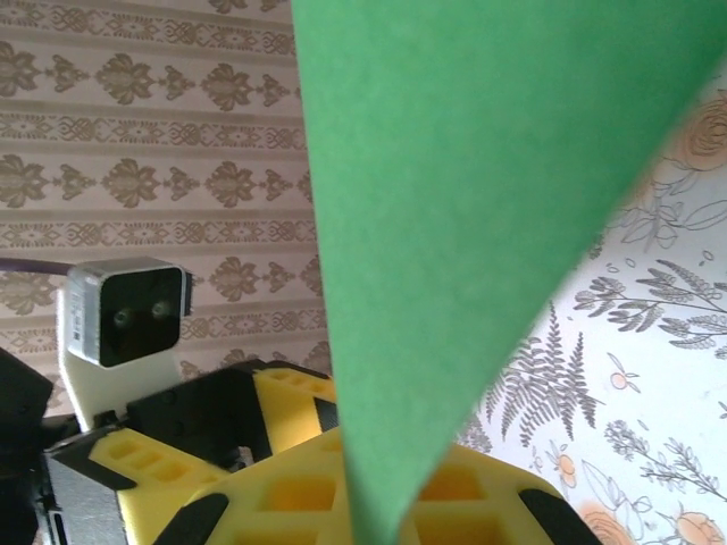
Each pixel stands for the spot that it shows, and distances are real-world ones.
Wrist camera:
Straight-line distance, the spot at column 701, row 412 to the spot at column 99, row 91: 72 cm.
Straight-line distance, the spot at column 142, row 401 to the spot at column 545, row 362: 22 cm.
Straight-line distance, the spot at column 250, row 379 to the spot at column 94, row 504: 9 cm.
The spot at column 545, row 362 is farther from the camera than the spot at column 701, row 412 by 8 cm.
